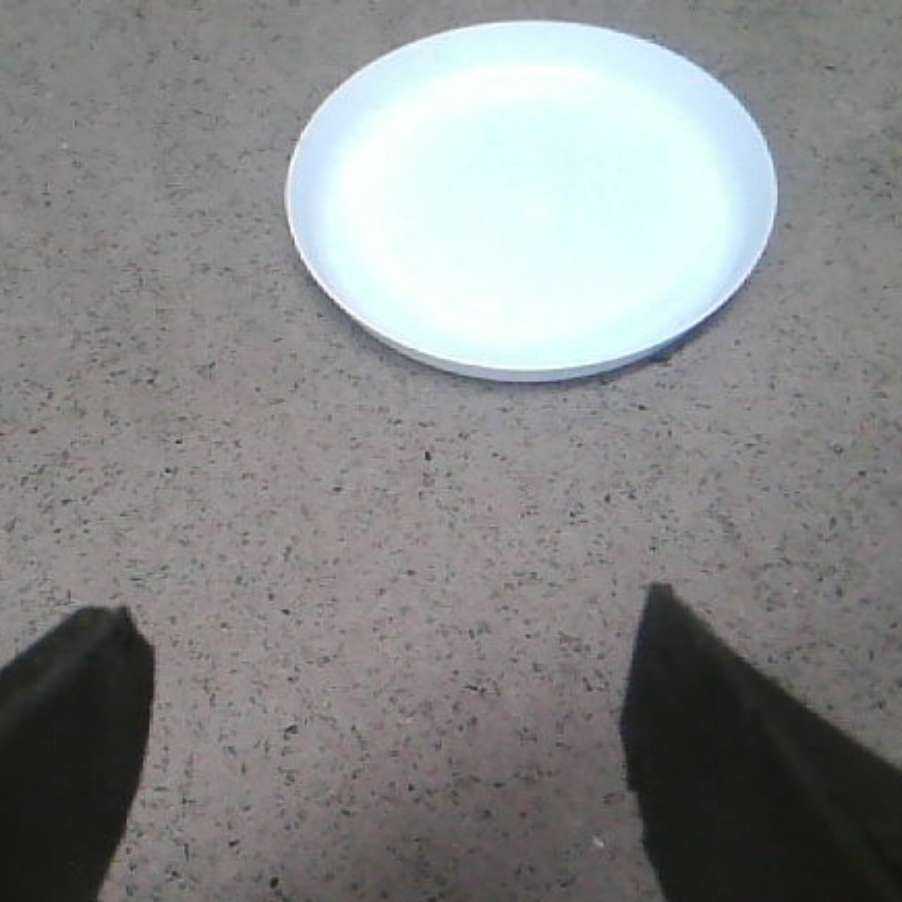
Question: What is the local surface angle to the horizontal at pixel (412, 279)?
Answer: 2 degrees

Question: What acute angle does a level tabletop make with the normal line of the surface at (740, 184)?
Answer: 51 degrees

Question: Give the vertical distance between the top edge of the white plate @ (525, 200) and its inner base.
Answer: 0.016 meters

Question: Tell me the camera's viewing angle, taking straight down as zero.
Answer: 32 degrees

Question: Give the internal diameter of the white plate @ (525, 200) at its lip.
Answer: 0.175 meters

